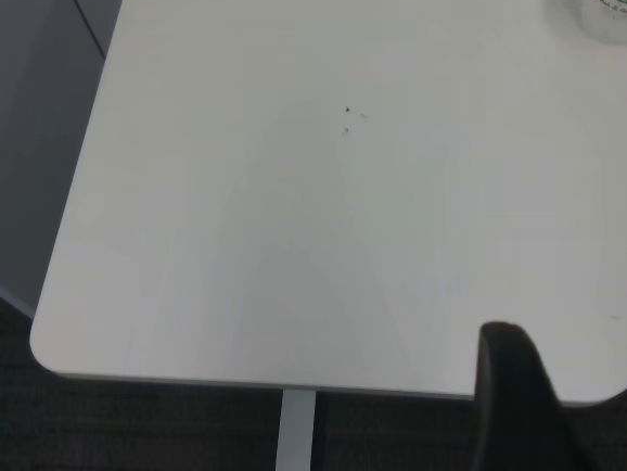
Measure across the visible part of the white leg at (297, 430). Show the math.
Physical span ≈ 5.7 cm
Edge pixels: (279, 429), (311, 432)
Apparent span = √((311 - 279)² + (432 - 429)²) = 32 px
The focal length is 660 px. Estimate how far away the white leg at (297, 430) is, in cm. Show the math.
Distance = focal length · physical span / apparent span = 660 · 5.7 / 32 = 117.6 cm
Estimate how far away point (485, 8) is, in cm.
61.2
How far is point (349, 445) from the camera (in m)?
1.17
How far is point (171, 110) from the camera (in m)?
0.57
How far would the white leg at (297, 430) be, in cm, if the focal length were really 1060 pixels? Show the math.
Distance = focal length · physical span / apparent span = 1060 · 5.7 / 32 = 188.8 cm
